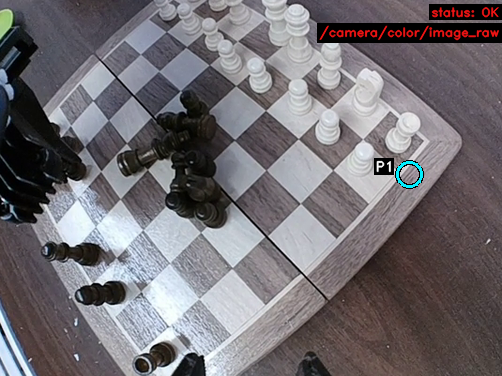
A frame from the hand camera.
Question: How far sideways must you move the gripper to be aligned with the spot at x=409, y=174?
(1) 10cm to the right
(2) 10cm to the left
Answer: 1

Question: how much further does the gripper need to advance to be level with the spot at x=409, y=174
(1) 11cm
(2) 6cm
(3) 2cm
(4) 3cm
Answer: 1

